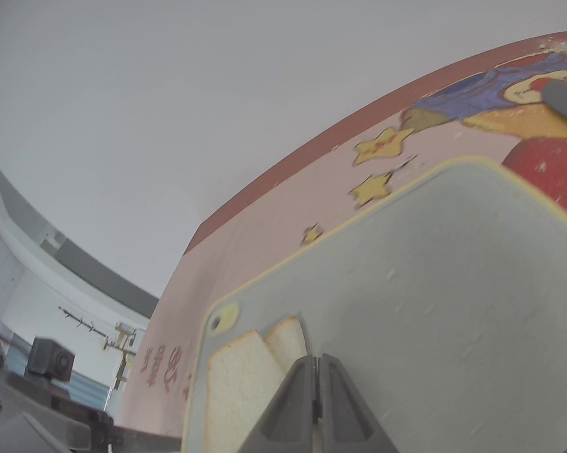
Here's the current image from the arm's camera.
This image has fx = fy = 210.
So how far away from us is point <293, 171> in this picture (inches)? Leave out the unit.
11.7
What's the camera's distance to point <201, 155> (inches)? Leave out the unit.
16.5
Which is closer to the camera if you compare point <342, 287> and point <317, 101>?
point <342, 287>
I want to know how far point <404, 332> is from the camera. Report lengths in inches. Leave out the unit.
2.7
Can you measure point <317, 101> to point <342, 287> (inches)? Leave out the unit.
11.9
distance from camera to point <191, 384> (inches)? Leave out the unit.
5.8
I'd like the distance from the camera to point <477, 274>. Report lengths in inches. Leave out the unit.
2.3
What is the direct line distance between point <404, 332> and point <201, 155> (inches)? Leave out the unit.
17.7
